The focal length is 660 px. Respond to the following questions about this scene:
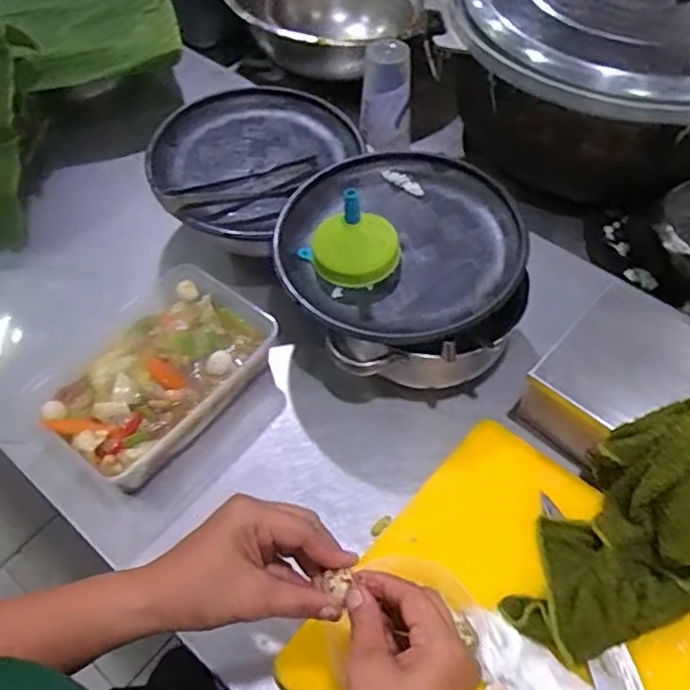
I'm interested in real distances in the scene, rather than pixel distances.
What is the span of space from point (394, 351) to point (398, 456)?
0.356ft

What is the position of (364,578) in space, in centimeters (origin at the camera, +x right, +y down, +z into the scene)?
(1.2, 14.6, 41.2)

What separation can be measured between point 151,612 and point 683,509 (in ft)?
1.303

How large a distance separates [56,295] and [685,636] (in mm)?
767

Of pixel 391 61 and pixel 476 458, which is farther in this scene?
pixel 391 61

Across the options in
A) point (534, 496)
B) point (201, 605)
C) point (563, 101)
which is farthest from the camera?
point (563, 101)

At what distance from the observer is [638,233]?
3.026 feet

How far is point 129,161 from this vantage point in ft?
2.984

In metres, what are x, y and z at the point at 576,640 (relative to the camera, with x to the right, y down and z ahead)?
(0.179, 0.228, 0.509)

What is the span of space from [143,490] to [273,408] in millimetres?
149

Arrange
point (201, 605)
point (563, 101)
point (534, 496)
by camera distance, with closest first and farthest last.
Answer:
1. point (201, 605)
2. point (534, 496)
3. point (563, 101)

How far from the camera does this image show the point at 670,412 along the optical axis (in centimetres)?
54.7

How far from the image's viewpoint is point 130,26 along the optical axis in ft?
3.098

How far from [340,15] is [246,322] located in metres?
0.799

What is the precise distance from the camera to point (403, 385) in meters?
0.675

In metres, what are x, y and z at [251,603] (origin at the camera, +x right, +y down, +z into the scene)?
(-0.056, 0.153, 0.391)

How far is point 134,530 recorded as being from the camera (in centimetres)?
60.9

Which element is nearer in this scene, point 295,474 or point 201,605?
point 201,605

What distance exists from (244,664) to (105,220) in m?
0.593

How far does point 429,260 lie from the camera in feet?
2.228

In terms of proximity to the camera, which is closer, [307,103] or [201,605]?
[201,605]

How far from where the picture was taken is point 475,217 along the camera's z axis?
69.0 cm

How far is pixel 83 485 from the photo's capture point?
2.034ft
